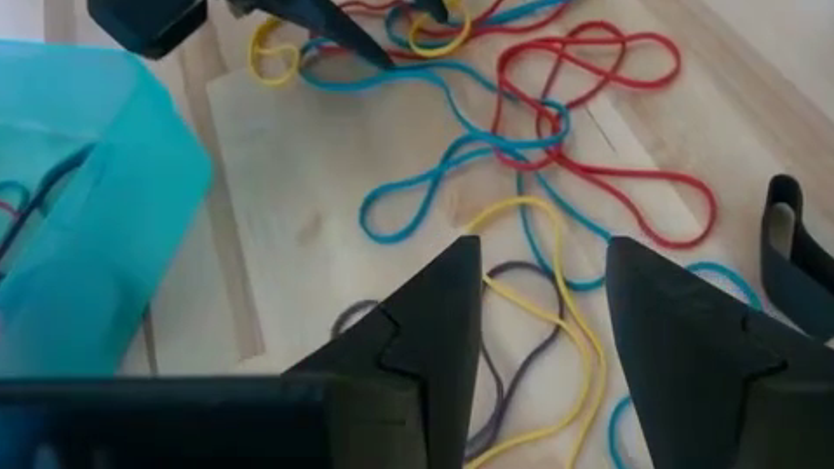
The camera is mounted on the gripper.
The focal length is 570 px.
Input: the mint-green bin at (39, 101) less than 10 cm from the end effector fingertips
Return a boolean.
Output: False
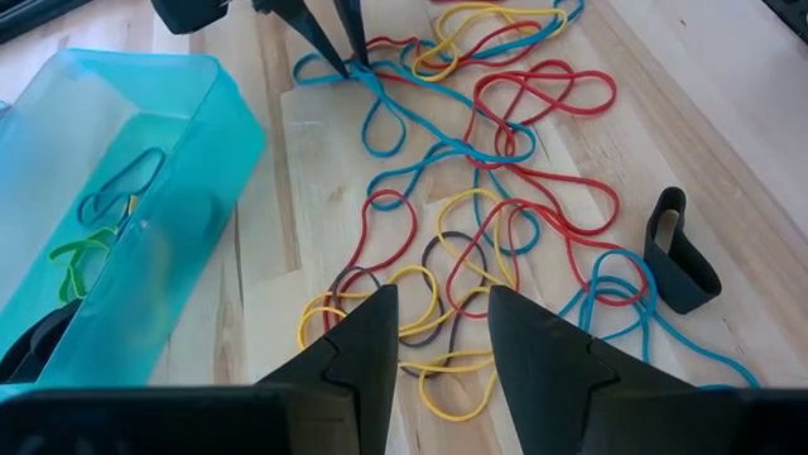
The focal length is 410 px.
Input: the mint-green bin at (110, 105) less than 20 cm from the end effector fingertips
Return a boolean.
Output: False
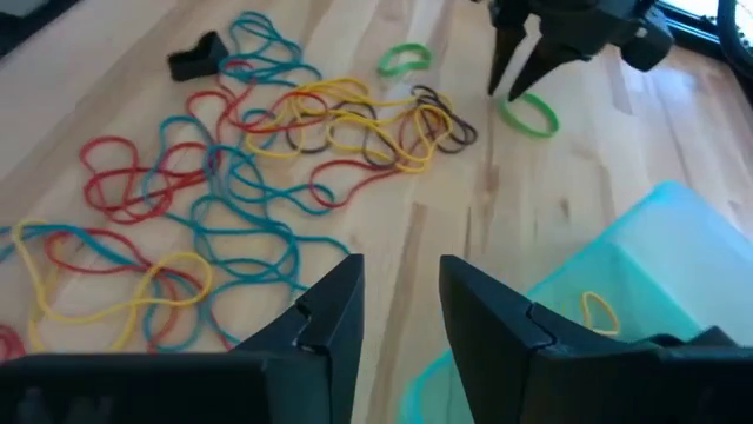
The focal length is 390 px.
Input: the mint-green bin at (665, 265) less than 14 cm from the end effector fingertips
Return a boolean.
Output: False
